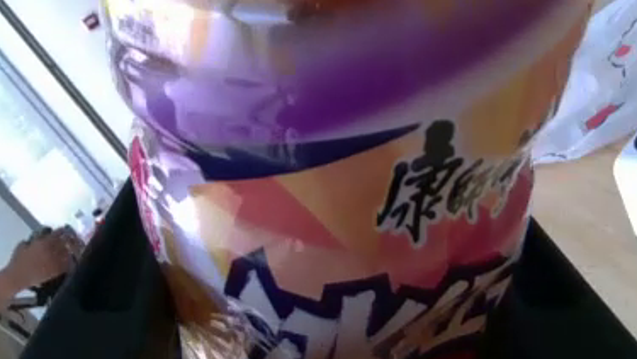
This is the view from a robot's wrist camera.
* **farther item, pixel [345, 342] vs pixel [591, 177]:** pixel [591, 177]
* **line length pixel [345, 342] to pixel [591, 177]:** 15 inches
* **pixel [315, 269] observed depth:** 3 inches
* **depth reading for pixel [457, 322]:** 3 inches
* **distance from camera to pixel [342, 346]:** 3 inches
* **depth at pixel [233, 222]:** 3 inches
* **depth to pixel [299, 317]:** 3 inches
